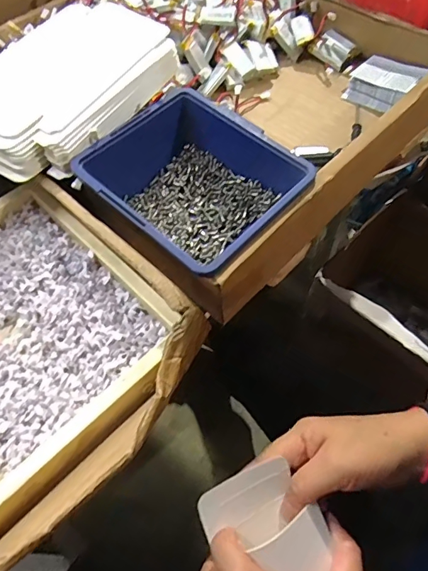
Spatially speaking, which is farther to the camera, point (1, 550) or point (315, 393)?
point (315, 393)

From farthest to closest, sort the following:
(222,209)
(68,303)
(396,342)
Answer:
(396,342), (222,209), (68,303)

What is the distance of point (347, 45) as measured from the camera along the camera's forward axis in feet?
1.50

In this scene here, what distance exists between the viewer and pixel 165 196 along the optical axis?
370 millimetres

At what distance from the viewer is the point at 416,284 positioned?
38.60 inches

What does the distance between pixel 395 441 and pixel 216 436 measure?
0.76 meters

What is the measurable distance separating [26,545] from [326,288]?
0.61m

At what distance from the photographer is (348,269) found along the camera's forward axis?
3.499ft

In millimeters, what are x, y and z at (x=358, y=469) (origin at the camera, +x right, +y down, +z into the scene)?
(95, 119, 302)

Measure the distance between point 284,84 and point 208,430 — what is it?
0.79 meters

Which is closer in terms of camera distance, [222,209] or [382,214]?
[222,209]

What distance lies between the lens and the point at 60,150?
31.5cm

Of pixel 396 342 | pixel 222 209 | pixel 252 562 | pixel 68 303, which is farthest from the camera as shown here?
pixel 396 342

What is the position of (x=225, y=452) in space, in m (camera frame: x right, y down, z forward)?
(0.026, 0.361, 1.010)

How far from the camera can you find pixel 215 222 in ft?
1.16

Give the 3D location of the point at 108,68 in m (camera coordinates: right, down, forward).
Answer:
(-0.101, -0.207, 0.415)

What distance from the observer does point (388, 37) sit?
1.443ft

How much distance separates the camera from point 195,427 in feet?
3.39

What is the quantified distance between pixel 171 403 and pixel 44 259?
756 mm

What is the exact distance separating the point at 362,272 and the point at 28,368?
889 mm

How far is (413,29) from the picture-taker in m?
0.41

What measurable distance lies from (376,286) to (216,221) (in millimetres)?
797

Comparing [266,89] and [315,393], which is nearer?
[266,89]
